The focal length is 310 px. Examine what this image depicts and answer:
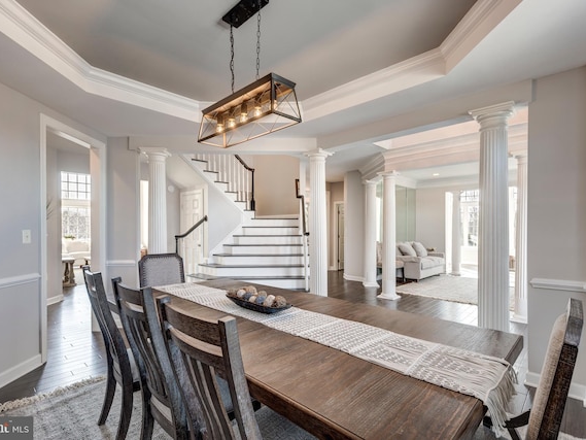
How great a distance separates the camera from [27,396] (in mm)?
2337

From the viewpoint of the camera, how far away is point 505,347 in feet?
4.56

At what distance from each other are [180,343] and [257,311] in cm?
97

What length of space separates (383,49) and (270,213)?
241 inches

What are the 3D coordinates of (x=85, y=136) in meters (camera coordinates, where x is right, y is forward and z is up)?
(-2.40, 3.55, 0.96)

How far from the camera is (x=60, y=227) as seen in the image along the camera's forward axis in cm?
525

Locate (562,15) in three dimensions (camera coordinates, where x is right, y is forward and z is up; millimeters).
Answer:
(1470, 1684, 1111)

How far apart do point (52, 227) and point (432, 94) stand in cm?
589

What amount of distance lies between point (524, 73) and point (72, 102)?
3928 mm

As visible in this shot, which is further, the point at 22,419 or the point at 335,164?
the point at 335,164

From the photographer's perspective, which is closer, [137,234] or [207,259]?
[137,234]

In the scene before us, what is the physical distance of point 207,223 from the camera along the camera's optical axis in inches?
231

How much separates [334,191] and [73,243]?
7.22 m

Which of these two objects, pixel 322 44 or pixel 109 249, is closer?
pixel 322 44

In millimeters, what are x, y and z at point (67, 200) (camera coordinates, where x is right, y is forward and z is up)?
(-5680, 7713, 489)

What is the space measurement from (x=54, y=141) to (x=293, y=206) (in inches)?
197

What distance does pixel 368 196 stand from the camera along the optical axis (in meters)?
6.68

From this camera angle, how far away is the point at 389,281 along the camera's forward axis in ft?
18.5

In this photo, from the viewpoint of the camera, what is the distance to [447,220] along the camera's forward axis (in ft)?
29.7

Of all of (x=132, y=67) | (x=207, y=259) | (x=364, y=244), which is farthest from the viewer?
(x=364, y=244)

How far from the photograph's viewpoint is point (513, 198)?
929 centimetres

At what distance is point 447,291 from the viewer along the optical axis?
6.18 meters

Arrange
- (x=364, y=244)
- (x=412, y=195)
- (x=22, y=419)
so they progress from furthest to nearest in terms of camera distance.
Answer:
(x=412, y=195) > (x=364, y=244) > (x=22, y=419)
